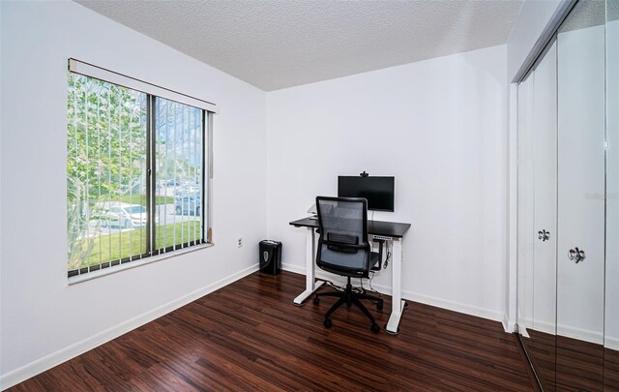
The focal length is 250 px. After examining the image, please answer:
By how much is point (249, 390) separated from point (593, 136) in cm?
239

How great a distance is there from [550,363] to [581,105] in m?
1.53

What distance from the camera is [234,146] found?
11.1ft

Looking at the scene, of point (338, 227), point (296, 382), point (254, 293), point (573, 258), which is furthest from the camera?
point (254, 293)

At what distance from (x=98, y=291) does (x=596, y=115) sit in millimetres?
3441

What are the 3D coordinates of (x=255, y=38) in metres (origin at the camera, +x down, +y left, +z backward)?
(-1.49, 0.51, -2.41)

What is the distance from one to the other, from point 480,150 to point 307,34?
80.3 inches

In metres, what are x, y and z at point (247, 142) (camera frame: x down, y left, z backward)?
(-0.75, 0.88, -3.58)

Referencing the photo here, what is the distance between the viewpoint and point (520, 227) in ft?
7.22

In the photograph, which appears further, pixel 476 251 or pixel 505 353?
pixel 476 251

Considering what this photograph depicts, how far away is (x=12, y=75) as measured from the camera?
1.65m

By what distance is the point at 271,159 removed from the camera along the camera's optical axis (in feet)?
12.9

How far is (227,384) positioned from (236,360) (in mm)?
227

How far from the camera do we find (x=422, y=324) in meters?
2.45

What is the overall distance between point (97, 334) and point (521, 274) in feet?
11.7

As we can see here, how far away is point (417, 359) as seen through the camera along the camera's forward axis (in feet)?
6.44

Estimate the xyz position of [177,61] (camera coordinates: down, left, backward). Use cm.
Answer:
(-141, 138, -266)

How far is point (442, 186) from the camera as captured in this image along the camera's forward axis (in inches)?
109

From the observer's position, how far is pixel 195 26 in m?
2.23

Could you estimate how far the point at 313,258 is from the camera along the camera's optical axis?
309 centimetres

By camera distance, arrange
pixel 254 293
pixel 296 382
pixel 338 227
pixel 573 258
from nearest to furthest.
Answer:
pixel 573 258 < pixel 296 382 < pixel 338 227 < pixel 254 293

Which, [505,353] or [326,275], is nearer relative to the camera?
[505,353]

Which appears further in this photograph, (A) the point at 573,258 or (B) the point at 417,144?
(B) the point at 417,144
